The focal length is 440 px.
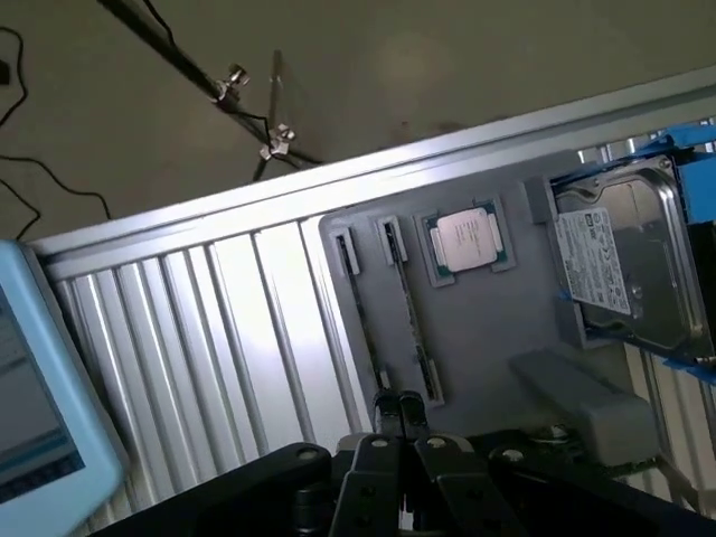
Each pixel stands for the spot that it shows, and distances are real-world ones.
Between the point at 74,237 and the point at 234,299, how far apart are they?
0.455 ft

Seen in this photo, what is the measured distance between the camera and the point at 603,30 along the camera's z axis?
1153mm

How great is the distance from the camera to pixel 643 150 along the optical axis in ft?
0.669

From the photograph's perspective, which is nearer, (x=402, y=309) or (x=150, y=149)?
(x=402, y=309)

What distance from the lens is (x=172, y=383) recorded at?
1.175ft

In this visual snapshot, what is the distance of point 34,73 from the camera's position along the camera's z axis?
4.050ft

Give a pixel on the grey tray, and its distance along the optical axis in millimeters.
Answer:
[492, 324], 339 millimeters

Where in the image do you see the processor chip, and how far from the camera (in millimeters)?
[464,237], 324 millimeters

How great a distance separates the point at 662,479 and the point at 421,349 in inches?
8.80

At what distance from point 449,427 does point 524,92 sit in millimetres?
1092

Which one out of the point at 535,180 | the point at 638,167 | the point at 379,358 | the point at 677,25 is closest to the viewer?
the point at 638,167

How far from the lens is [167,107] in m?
1.221

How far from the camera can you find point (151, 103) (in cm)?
122.3

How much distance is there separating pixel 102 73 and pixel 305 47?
582 mm

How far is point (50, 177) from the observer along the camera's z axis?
48.96 inches

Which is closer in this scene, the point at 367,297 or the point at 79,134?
the point at 367,297

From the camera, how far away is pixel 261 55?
1.183 m

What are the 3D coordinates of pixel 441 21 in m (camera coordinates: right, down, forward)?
(0.225, -0.674, 1.169)

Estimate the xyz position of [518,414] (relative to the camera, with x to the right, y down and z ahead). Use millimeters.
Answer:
(125, 110, 341)
